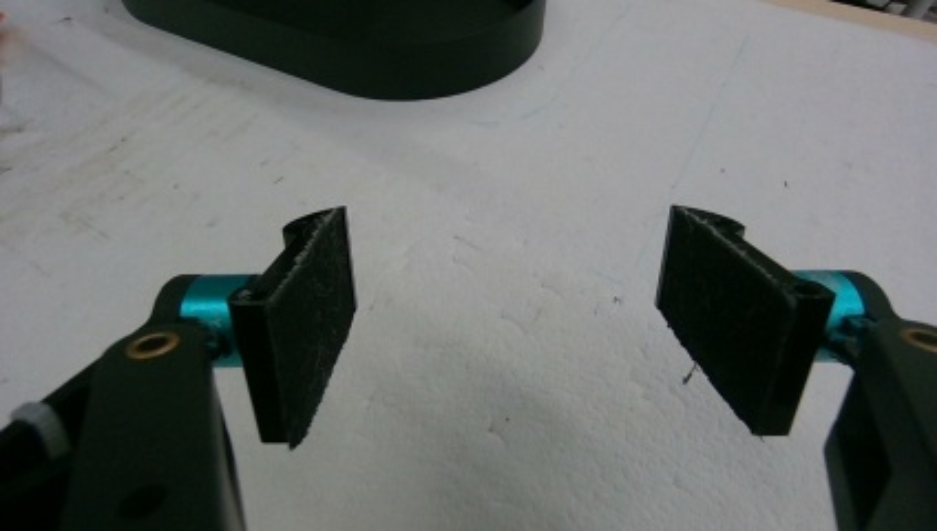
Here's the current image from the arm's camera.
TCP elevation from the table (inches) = 1.9
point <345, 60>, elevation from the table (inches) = 0.7
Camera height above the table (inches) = 5.6
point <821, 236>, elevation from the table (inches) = 0.0
